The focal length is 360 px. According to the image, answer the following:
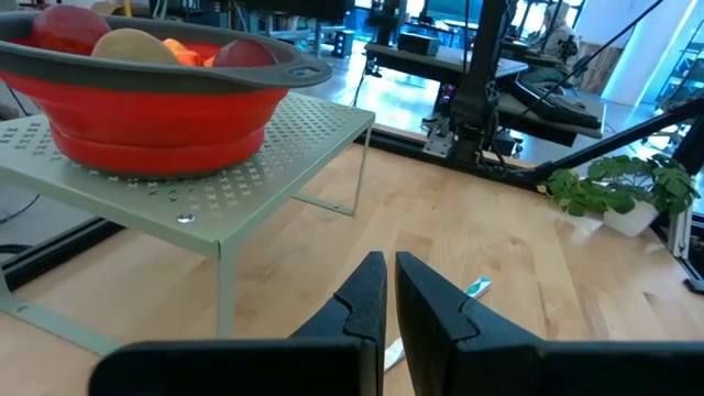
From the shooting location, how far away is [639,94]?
426.2cm

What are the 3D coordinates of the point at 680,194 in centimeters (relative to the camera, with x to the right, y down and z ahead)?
(49.1, -1.1, 53.1)

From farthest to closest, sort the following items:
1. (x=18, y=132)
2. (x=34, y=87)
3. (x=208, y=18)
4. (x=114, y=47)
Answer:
1. (x=208, y=18)
2. (x=18, y=132)
3. (x=114, y=47)
4. (x=34, y=87)

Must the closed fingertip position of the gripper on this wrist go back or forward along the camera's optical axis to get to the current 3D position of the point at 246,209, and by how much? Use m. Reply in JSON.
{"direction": "forward", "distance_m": 0.111}

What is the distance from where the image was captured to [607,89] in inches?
173.65

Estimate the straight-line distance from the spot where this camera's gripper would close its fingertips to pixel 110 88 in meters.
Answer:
0.16

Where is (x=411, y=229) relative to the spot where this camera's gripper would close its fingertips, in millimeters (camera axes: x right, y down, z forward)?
(73, 21, 411)

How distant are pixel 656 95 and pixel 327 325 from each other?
5585 mm

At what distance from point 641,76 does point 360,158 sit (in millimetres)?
5066

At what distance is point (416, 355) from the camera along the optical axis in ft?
0.27

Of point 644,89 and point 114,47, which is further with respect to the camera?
point 644,89

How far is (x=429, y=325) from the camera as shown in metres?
0.07

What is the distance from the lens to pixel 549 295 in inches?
17.24

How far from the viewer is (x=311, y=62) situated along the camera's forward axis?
24.4 centimetres

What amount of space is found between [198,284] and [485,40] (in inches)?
23.37

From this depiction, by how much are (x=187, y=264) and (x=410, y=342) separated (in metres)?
0.36

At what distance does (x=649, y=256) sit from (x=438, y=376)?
2.195 feet

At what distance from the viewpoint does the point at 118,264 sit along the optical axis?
1.216 ft

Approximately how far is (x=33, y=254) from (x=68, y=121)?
23.9 cm

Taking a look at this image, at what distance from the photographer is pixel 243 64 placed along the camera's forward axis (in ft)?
0.74

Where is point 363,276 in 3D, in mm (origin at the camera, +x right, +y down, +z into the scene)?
(2, 18, 86)

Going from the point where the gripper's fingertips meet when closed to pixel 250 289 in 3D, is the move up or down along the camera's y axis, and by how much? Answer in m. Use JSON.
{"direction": "down", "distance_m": 0.072}

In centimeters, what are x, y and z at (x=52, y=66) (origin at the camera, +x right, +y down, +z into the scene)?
(-13.9, -6.2, 16.2)

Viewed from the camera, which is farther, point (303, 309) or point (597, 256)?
point (597, 256)

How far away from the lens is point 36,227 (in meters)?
1.67

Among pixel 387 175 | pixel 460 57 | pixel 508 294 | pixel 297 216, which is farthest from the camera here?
pixel 460 57

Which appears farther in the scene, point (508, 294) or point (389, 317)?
point (508, 294)
